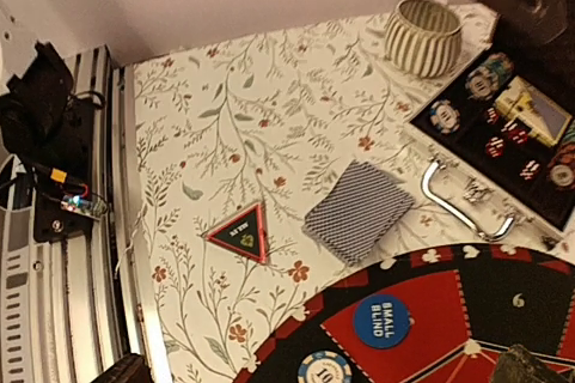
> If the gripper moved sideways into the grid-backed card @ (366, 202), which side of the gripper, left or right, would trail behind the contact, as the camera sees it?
Left
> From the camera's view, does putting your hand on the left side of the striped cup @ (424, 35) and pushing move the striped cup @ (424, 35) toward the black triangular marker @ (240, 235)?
No
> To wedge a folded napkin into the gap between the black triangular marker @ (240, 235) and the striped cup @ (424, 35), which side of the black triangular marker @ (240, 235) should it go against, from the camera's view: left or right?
Right
